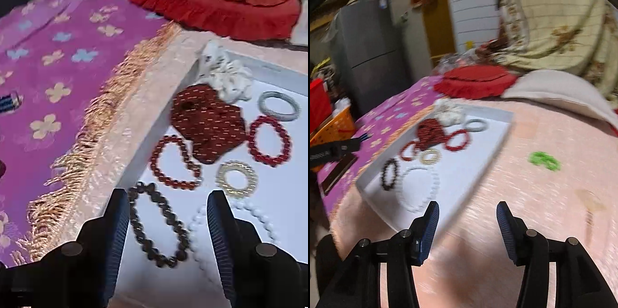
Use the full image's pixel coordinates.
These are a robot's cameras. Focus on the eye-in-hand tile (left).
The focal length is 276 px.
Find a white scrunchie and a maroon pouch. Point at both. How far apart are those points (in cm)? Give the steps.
White scrunchie: at (226, 71), depth ≈ 35.2 cm
Maroon pouch: at (208, 120), depth ≈ 28.1 cm
Offset in the image plane ≈ 7.8 cm
Depth offset = 35.2 - 28.1 = 7.1 cm
Total distance = sqrt(offset in the image plane^2 + depth offset^2) = sqrt(7.8^2 + 7.1^2) = 10.5 cm
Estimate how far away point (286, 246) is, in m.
0.219
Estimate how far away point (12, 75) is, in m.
0.387
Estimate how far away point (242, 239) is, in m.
0.085
